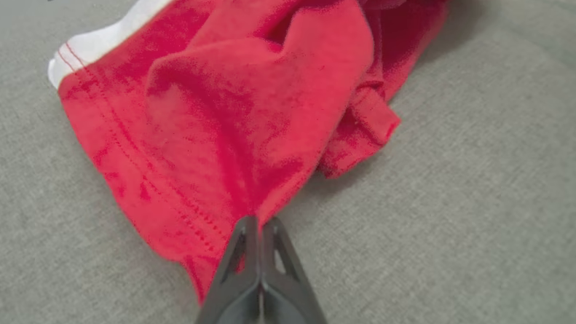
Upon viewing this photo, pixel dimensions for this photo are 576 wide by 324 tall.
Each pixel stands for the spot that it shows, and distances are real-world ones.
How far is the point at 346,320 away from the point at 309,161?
52 mm

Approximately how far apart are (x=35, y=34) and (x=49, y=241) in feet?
0.586

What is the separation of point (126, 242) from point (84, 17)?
190mm

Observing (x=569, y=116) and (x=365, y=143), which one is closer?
(x=365, y=143)

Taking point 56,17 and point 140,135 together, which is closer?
point 140,135

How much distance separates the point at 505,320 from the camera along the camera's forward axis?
114 millimetres

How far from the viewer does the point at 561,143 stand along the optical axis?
16.4 cm

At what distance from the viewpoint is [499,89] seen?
183 mm

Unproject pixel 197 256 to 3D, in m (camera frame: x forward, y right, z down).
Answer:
(0.112, -0.029, 0.031)

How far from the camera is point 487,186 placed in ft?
0.480

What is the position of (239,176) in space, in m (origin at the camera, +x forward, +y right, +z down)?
(0.123, -0.017, 0.005)

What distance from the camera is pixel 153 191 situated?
0.418 ft

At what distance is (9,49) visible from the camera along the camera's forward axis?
224 mm

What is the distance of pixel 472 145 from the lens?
0.524 feet

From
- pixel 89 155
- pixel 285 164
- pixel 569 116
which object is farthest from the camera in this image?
pixel 569 116

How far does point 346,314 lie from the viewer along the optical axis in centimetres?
11.1

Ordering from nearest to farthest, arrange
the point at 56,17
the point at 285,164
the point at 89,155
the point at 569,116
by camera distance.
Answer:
the point at 285,164
the point at 89,155
the point at 569,116
the point at 56,17

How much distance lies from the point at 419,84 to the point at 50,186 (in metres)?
0.173

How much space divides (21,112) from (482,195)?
21.5cm

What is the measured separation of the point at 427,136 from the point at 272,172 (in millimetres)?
81

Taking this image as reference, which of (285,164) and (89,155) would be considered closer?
(285,164)

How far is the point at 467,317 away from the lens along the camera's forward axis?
114mm

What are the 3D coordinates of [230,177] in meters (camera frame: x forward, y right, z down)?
(0.124, -0.020, 0.005)
